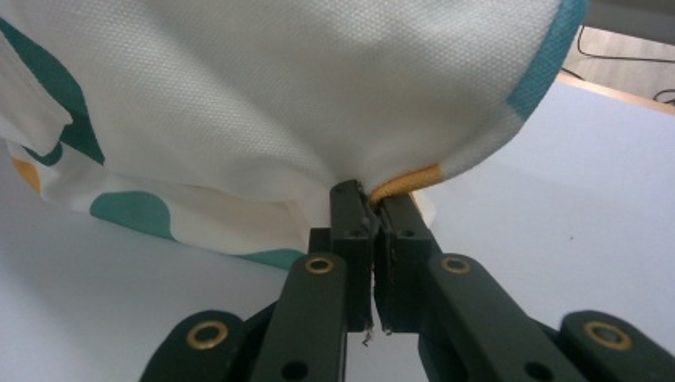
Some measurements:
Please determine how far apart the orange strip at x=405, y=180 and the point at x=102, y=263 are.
The distance is about 20 cm.
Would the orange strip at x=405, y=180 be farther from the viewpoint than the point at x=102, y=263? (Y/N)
N
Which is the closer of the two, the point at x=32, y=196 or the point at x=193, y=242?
The point at x=193, y=242 is in front.
